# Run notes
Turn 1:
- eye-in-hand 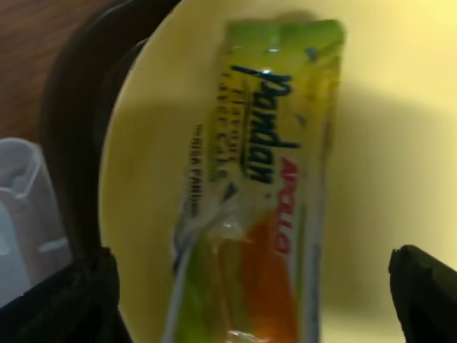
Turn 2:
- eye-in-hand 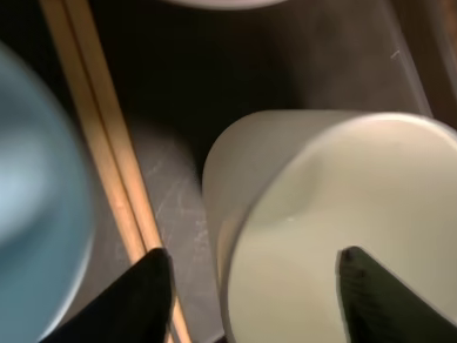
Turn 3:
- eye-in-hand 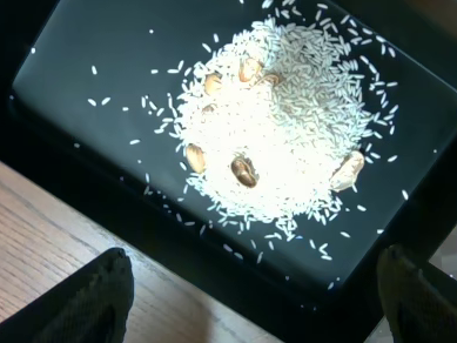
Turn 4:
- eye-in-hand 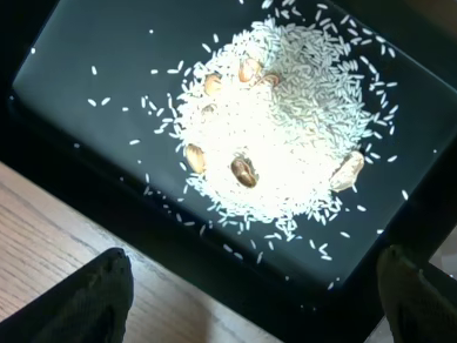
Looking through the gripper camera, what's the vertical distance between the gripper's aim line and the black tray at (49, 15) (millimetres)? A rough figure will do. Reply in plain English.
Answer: To bring the jaws onto the black tray at (49, 15) vertically in the wrist view, the gripper should travel 34 mm up.
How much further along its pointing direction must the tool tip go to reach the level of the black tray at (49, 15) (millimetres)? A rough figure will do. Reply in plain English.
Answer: Counting only the direction the gripper points, the black tray at (49, 15) is ahead of the jaw tips by 167 mm.
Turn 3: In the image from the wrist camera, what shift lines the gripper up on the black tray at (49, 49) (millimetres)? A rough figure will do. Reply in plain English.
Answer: To point right at the black tray at (49, 49), I need to shift 124 mm left and 15 mm up.
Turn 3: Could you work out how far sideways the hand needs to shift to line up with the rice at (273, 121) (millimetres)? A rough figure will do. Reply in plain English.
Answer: To be in line with the rice at (273, 121), the fingertips should slide 13 mm right.
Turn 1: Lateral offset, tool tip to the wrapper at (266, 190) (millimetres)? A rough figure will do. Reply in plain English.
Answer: Laterally, the wrapper at (266, 190) lies away from the gripper tips by 5 mm right.
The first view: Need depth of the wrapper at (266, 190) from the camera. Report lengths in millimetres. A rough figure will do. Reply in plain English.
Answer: The wrapper at (266, 190) lies at roughly 122 mm from the camera.
